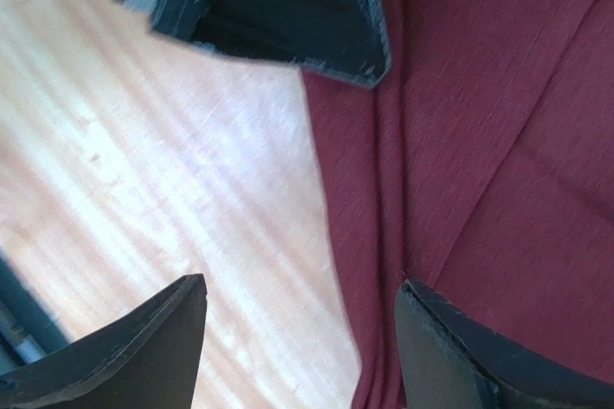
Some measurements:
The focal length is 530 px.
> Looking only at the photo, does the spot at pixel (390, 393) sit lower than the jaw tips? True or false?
True.
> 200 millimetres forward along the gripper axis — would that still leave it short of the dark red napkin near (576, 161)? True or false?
false
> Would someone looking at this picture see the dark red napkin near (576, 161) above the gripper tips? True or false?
True.
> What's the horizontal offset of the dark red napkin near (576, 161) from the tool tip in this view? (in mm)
Estimate: 112 millimetres right.
